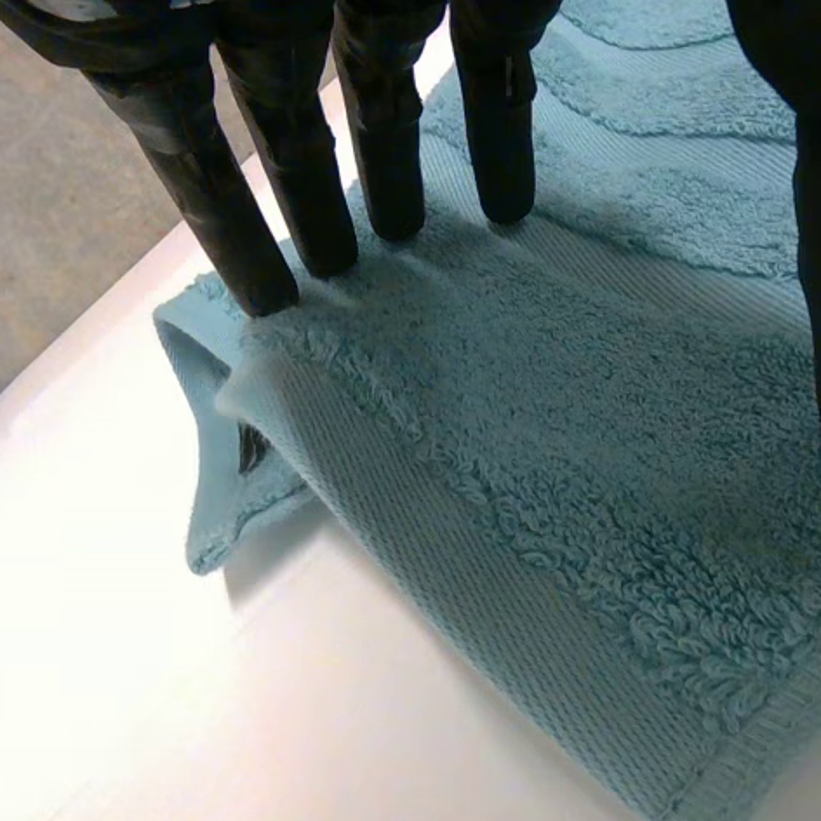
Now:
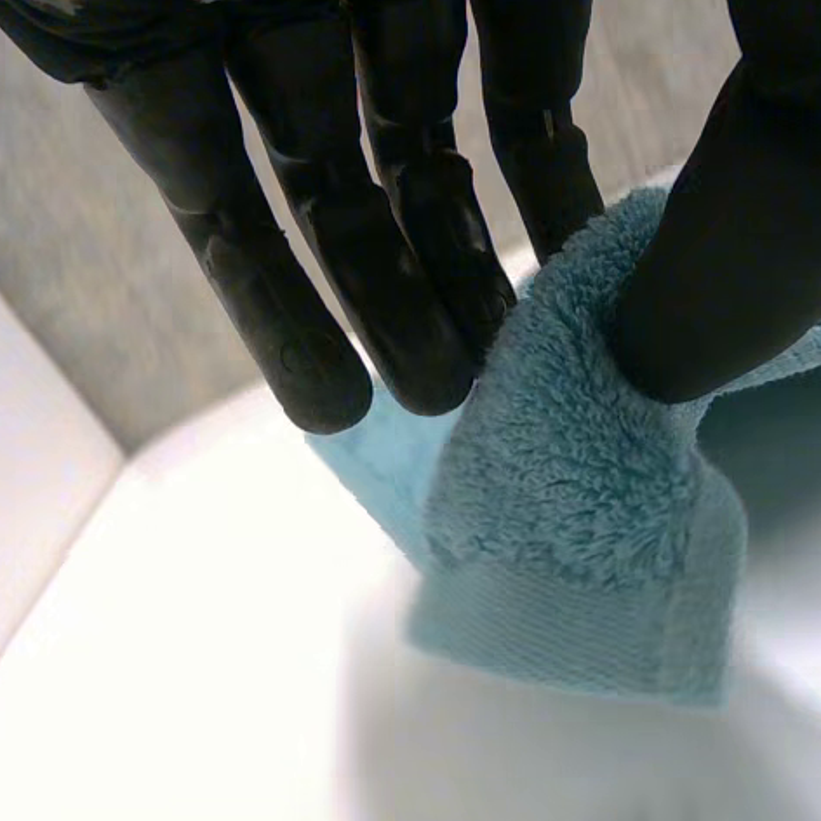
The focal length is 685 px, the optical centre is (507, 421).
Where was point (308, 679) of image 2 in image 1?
[167, 539]
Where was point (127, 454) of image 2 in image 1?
out of view
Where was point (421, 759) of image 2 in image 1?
[264, 559]
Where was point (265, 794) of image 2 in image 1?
[140, 639]
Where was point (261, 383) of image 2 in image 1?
[92, 309]
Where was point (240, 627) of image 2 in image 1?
[104, 523]
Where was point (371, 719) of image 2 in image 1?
hidden
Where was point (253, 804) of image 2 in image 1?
[131, 650]
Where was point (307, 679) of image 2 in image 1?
[165, 540]
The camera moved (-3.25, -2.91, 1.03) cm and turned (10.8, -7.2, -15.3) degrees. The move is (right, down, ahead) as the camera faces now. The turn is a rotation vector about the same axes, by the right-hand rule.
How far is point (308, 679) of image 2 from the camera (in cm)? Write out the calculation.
In image 1: (167, 539)
Lens distortion: small
Corrected for the turn = (167, 539) rotated by (-10.8, 7.2, 15.3) degrees = (222, 583)
Disparity in y = 583 - 679 = -96 px
Pixels from centre = 583 - 421 = 162 px
Depth = (focal length * move down - pixels from centre * move ahead) / disparity = (685 * (-2.91) - 162 * 1.03) / (-96) = (-1993.35 - 166.86) / (-96) = -2160.21 / (-96) = 22.5 cm
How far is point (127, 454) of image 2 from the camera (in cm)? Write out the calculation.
In image 1: out of view, so can't triangulate
Depth by eye ~ 62.3 cm
